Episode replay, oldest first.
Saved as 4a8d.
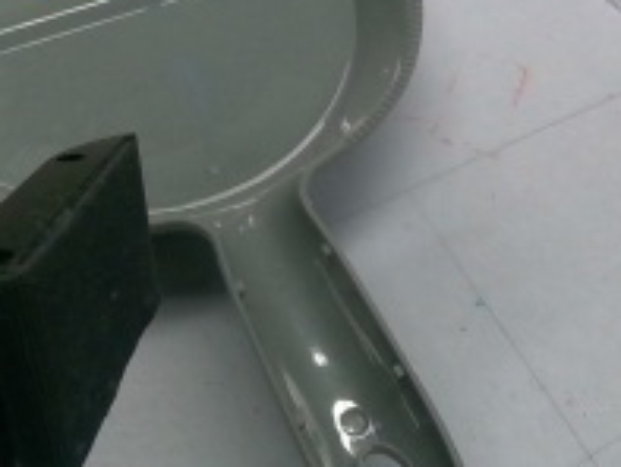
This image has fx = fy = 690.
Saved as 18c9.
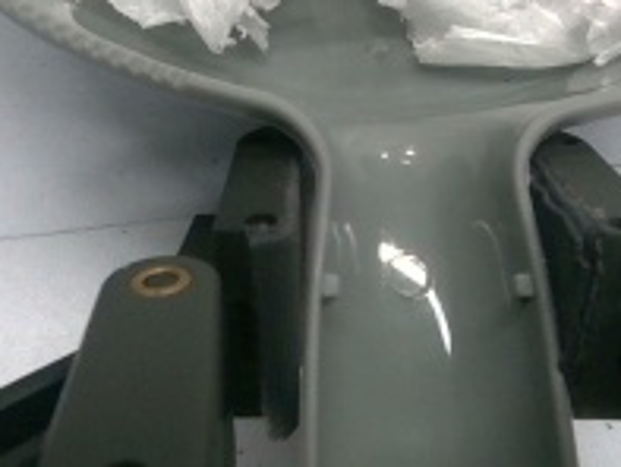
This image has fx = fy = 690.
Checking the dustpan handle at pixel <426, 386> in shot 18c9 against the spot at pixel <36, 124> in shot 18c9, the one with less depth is the dustpan handle at pixel <426, 386> in shot 18c9.
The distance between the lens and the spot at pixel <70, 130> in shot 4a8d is 8.7 inches.
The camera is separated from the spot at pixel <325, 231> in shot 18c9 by 3.5 inches.
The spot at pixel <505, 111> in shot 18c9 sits 4.1 inches from the camera.
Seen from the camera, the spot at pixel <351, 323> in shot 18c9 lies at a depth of 3.3 inches.
